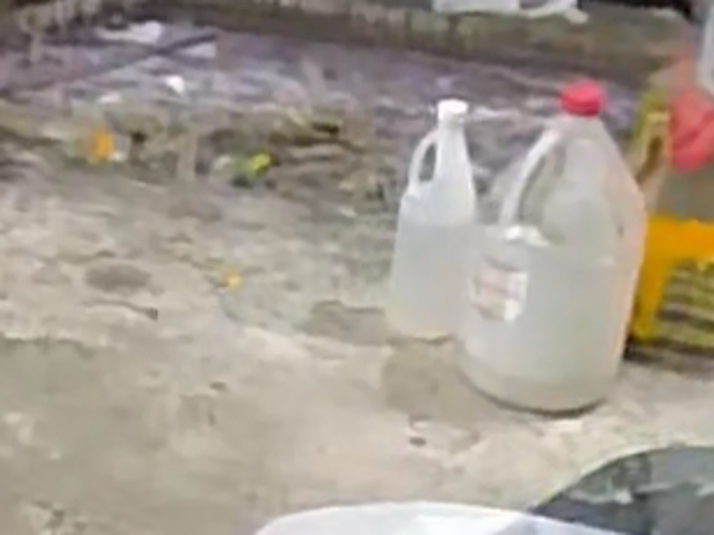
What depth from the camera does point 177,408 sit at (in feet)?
4.702

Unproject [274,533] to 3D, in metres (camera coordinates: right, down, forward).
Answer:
(-0.045, 0.147, 0.803)

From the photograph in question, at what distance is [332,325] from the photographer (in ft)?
5.469

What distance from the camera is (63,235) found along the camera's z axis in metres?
1.746

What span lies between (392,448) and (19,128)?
0.821 meters

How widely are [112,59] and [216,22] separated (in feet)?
0.851

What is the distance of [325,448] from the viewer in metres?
1.436

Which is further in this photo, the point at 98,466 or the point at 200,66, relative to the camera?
the point at 200,66

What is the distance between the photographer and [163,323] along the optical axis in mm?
1622

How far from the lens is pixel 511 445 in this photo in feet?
4.920

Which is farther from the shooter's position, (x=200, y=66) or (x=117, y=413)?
(x=200, y=66)

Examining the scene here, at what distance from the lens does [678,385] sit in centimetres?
166.8

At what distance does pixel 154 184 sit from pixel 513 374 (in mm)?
642

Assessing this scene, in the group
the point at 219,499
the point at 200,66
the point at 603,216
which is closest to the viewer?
the point at 219,499

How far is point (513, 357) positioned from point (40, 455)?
0.521 metres

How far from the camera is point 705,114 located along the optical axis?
1.699 meters

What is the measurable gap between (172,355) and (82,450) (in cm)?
23.7

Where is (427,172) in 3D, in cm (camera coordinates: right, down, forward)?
(8.1, -10.9, 170.4)

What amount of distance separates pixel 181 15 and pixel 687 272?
1.184 metres

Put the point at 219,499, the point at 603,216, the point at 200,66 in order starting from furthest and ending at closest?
1. the point at 200,66
2. the point at 603,216
3. the point at 219,499

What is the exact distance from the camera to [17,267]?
1668 mm

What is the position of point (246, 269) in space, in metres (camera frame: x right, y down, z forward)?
(-0.134, 0.003, 1.771)
